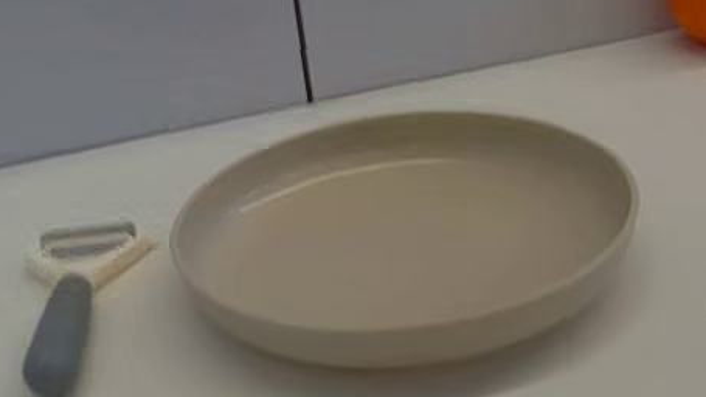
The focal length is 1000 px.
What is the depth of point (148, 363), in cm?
44.1
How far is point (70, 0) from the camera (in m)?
0.611
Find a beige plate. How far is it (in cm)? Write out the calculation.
Pixel: (410, 234)
Opposite edges: (177, 265), (635, 213)
Span in the image = √((635 − 177)² + (265 − 213)²) = 461 px
Physical span ≈ 20.5 cm
Depth = focal length × physical span ÷ span in the image = 1000 × 20.5 ÷ 461 = 44.5 cm
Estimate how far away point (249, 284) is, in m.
0.470
